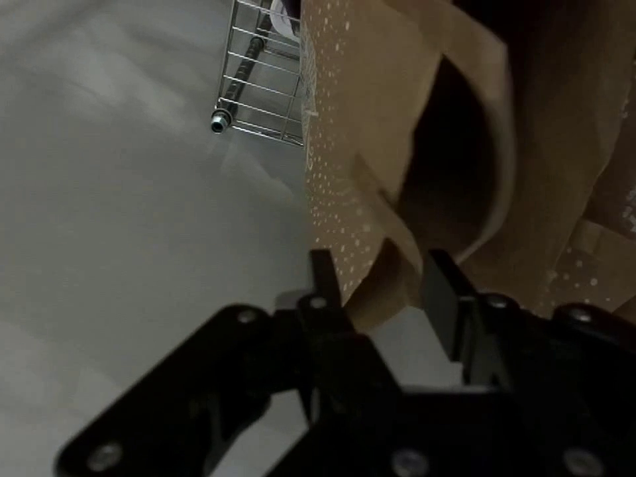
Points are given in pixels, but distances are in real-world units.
distance between the spot at pixel column 44, row 289 and the spot at pixel column 171, row 83: 51.4 cm
depth of the spot at pixel column 63, row 294: 51.3 cm
distance from camera to the spot at pixel column 130, row 36: 93.5 cm
true distance the spot at pixel column 248, row 211 to the spot at pixel column 63, row 294: 30.2 cm
